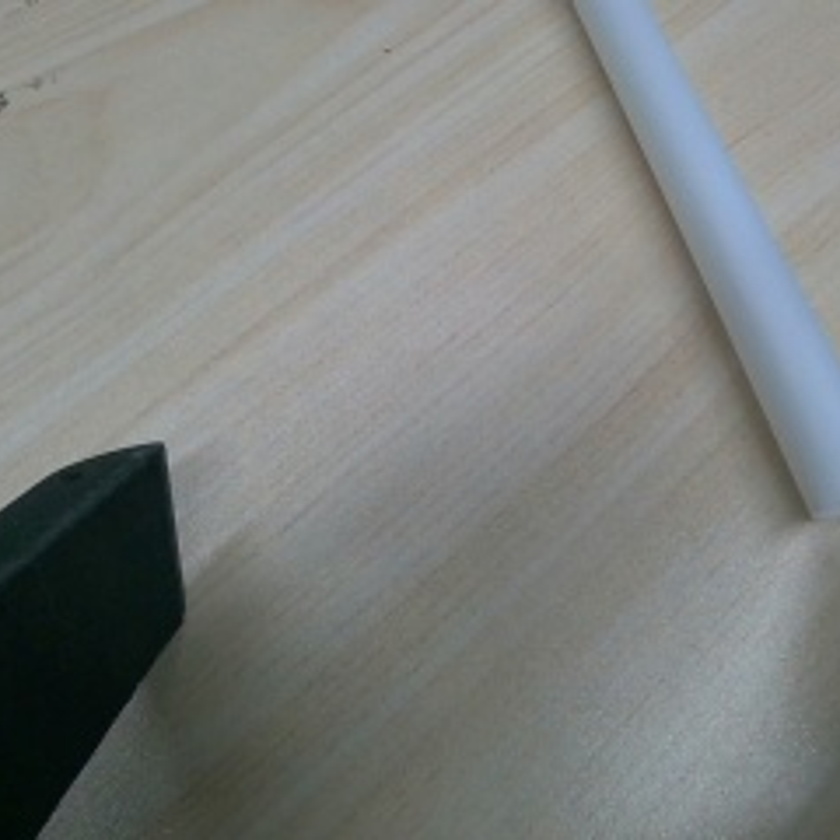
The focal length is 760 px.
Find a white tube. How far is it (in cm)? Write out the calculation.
Position in the image: (838, 456)
Edge pixels: (699, 264), (768, 230)
Span in pixels = √((768 − 699)² + (264 − 230)²) = 77 px
Actual span ≈ 1.1 cm
Distance = focal length × actual span / span in pixels = 760 × 1.1 / 77 = 10.9 cm
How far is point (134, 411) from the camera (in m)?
0.113
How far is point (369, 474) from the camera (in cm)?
10.9
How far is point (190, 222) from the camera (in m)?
0.129
